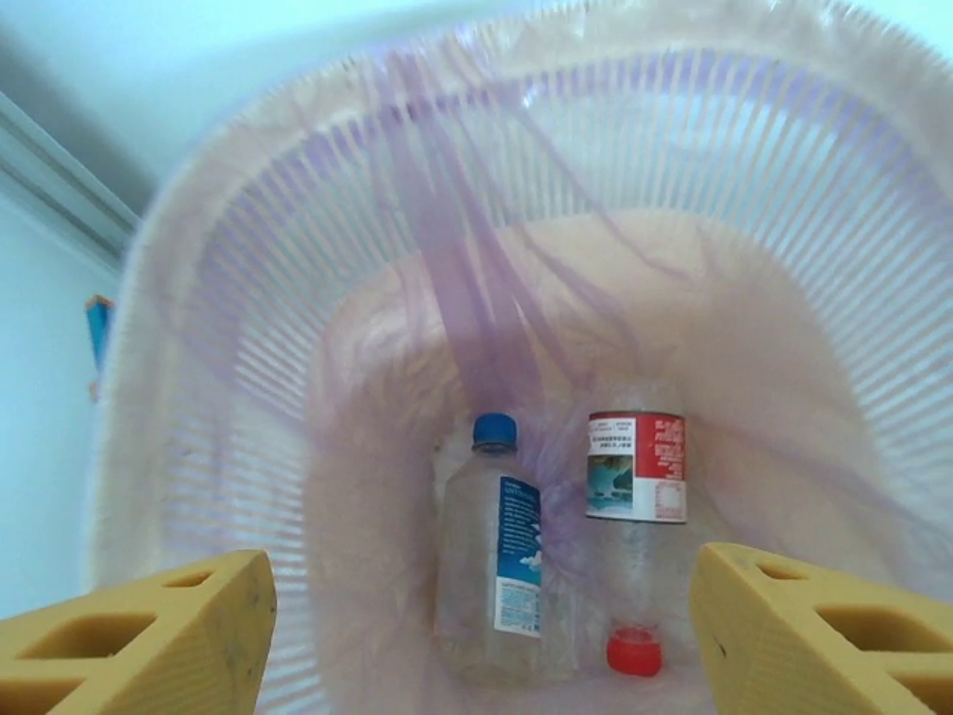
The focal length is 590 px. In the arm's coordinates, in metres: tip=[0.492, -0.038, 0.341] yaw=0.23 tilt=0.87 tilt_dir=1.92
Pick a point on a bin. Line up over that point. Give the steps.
Bin: at (225, 373)
Where the gripper would land: (555, 609)
Gap right in the picture ≈ -0.092 m
Gap up in the picture ≈ 0.068 m
Picture right, in the arm's axes = (cos(yaw), sin(yaw)) = (cos(0.23), sin(0.23)) = (0.974, 0.228)
Picture up, in the arm's axes = (-sin(yaw), cos(yaw)) = (-0.228, 0.974)
Move = gap right · picture right + gap up · picture up = -0.092 · (0.974, 0.228) + 0.068 · (-0.228, 0.974) = (-0.105, 0.045) m
Target = tip + move = (0.492, -0.038) + (-0.105, 0.045) = (0.387, 0.007) m
Length of the move = √((-0.105)² + 0.045²) = 0.114 m
Lined up before the move (within 0.02 m)? 0.114 ≥ 0.02, so no
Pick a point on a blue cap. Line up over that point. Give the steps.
Blue cap: at (495, 431)
Where the gripper would land: (555, 609)
Gap right in the picture ≈ -0.032 m
Gap up in the picture ≈ 0.114 m
Picture right, in the arm's axes = (cos(yaw), sin(yaw)) = (cos(0.23), sin(0.23)) = (0.974, 0.228)
Picture up, in the arm's axes = (-sin(yaw), cos(yaw)) = (-0.228, 0.974)
Move = gap right · picture right + gap up · picture up = -0.032 · (0.974, 0.228) + 0.114 · (-0.228, 0.974) = (-0.057, 0.104) m
Target = tip + move = (0.492, -0.038) + (-0.057, 0.104) = (0.435, 0.066) m
Length of the move = √((-0.057)² + 0.104²) = 0.119 m
Lined up before the move (within 0.02 m)? 0.119 ≥ 0.02, so no
